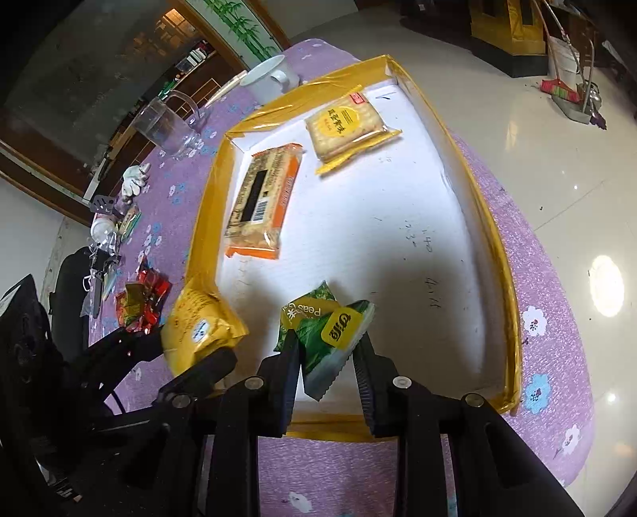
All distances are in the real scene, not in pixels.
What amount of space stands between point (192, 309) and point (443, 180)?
0.624ft

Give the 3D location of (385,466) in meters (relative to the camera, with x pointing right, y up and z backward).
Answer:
(0.039, -0.124, -0.118)

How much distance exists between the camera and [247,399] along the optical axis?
0.070 metres

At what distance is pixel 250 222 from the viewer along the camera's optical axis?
0.208m

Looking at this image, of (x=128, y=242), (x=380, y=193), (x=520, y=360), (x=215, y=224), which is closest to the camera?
(x=520, y=360)

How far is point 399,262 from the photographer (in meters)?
0.156

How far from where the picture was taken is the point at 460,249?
0.456 ft

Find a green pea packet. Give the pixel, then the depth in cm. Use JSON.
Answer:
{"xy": [327, 330], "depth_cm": 11.2}

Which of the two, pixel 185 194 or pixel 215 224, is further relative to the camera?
pixel 185 194

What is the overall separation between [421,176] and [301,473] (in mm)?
242

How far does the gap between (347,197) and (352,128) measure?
67mm

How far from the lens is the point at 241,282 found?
21.9 centimetres

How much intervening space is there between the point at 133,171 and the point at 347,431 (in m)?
0.824

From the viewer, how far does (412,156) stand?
0.174 m

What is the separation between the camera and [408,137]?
0.182 meters

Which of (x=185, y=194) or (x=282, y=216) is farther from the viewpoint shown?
(x=185, y=194)

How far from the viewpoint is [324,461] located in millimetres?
135

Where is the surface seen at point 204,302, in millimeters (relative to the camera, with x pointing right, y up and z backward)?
(-70, -16, -129)
